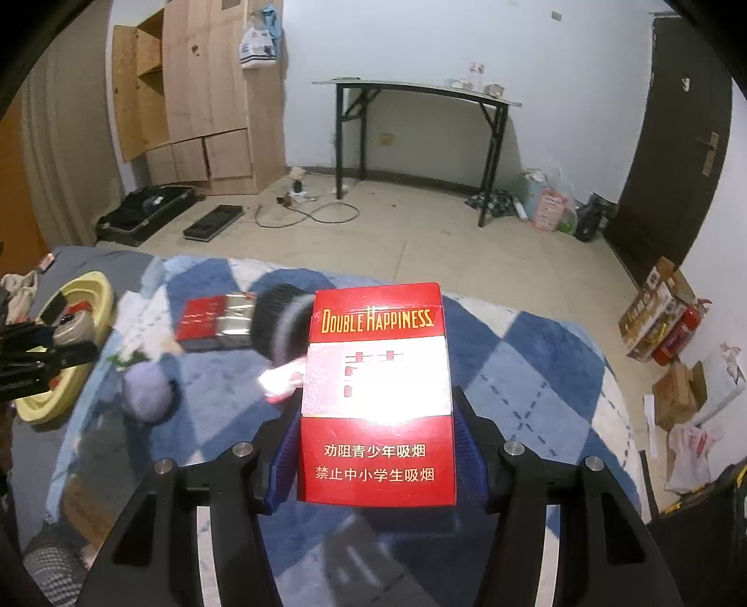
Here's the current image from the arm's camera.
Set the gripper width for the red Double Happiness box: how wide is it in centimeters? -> 5.2cm.
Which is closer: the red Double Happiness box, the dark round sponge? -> The red Double Happiness box.
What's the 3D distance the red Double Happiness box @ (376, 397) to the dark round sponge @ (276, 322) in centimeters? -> 14.2cm.
